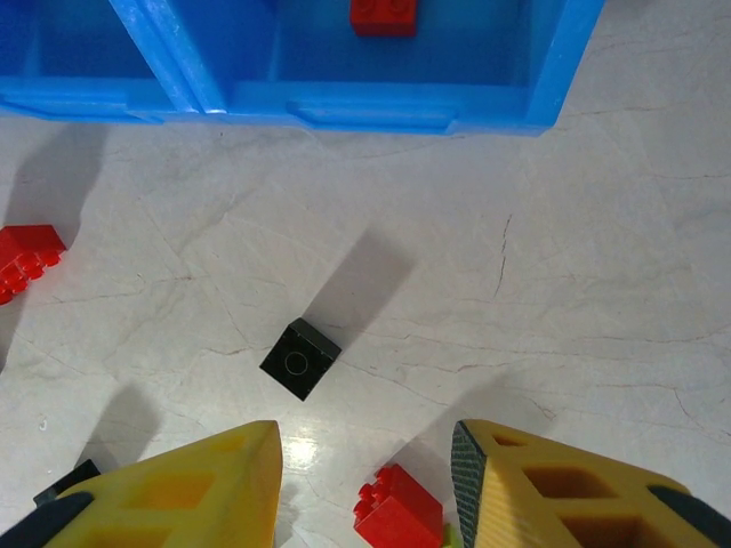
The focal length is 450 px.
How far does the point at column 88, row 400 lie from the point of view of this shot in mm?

Its depth is about 302 mm.

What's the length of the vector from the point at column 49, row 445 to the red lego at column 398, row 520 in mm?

Roughly 250 mm.

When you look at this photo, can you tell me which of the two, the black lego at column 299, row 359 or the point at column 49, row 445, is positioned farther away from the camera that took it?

It would be the point at column 49, row 445.

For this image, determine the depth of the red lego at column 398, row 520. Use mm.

Around 241 mm.

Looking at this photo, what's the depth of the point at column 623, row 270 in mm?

Estimated at 233 mm.

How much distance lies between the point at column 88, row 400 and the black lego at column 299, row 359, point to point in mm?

The distance is about 166 mm.

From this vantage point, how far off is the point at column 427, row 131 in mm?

I'd estimate 217 mm.

